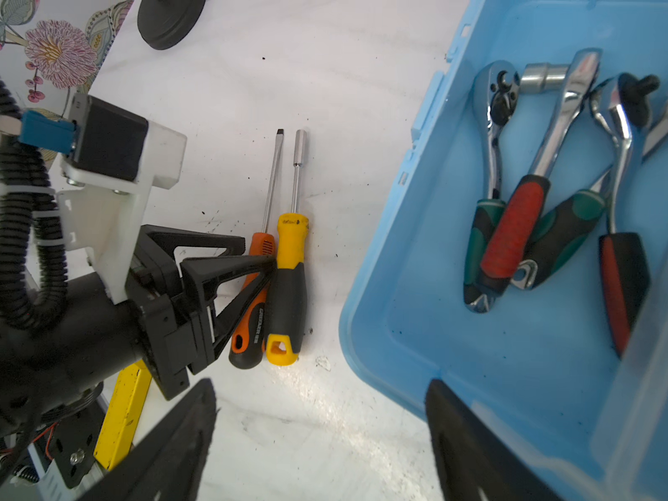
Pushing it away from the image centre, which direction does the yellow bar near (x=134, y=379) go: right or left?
left

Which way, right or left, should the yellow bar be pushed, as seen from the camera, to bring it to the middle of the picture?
right

